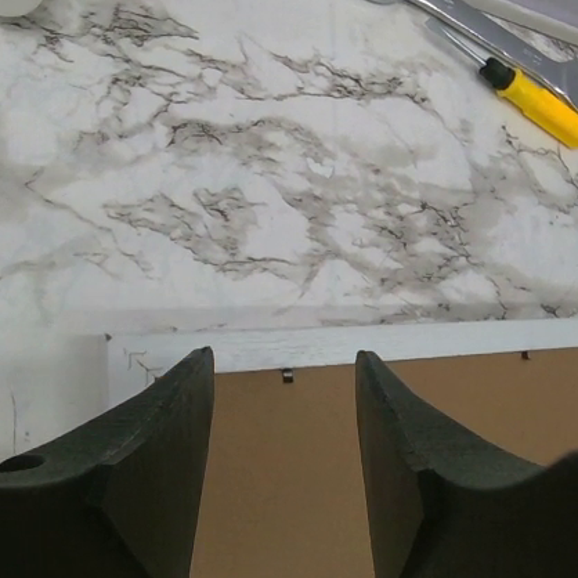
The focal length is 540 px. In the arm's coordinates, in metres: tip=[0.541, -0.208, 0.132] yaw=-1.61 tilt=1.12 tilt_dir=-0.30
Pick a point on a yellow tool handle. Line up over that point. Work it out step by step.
Yellow tool handle: pixel (530, 97)
Where the gripper would land: (182, 374)
Error right in the image ~ 0.213 m
Error up in the image ~ 0.180 m
Image right, in the arm's axes = (cos(yaw), sin(yaw)) = (cos(-1.61), sin(-1.61)) = (-0.039, -0.999)
Image up, in the arm's axes = (-sin(yaw), cos(yaw)) = (0.999, -0.039)
Move = error right * image right + error up * image up = 0.213 * (-0.039, -0.999) + 0.180 * (0.999, -0.039) = (0.172, -0.220) m
Target = tip + move = (0.541, -0.208) + (0.172, -0.220) = (0.713, -0.428) m
Length of the move = sqrt(0.172**2 + (-0.220)**2) = 0.279 m
Already lined up (within 0.02 m)? 0.279 >= 0.02, so no
